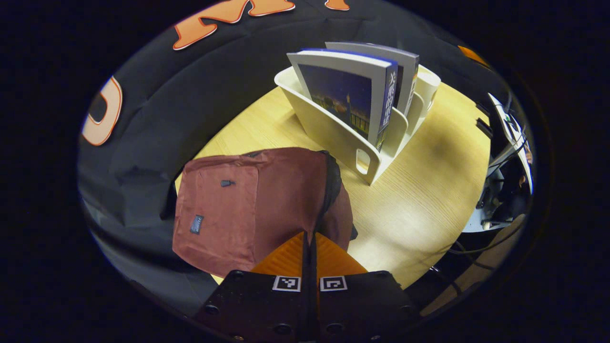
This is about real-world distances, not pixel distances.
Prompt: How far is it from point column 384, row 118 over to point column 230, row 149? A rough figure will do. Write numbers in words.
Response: Forty-five centimetres

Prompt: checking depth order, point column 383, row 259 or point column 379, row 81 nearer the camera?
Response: Point column 379, row 81

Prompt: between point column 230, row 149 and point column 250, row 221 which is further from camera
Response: Point column 230, row 149

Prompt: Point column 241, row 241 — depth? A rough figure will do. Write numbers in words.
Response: Twenty-five centimetres

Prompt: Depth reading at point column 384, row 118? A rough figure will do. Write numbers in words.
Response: Seventeen centimetres

